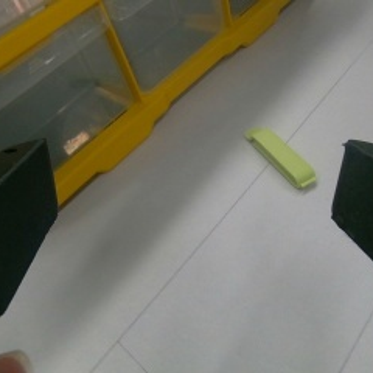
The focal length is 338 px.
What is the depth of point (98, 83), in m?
0.25
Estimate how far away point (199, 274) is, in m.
0.19
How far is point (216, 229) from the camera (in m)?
0.21
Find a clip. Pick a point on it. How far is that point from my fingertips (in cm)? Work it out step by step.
Where the fingertips would meet: pixel (187, 172), depth ≈ 10.8 cm
Clip: pixel (283, 156), depth ≈ 21.8 cm
Ahead = object depth − fingertip depth = 21.8 − 10.8 = 11.0 cm
Right of the fingertips ≈ 6.7 cm
Down from the fingertips ≈ -1.5 cm
Distance = √(ahead² + right² + down²) = √(11.0² + 6.7² + (-1.5)²) = 13.0 cm
